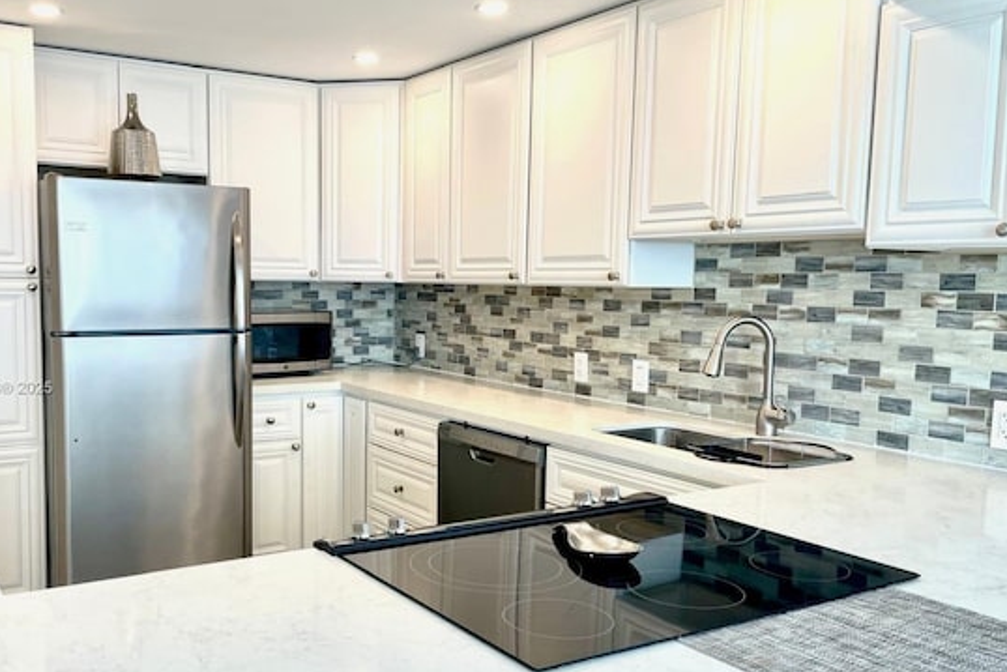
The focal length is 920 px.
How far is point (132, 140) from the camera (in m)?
3.359
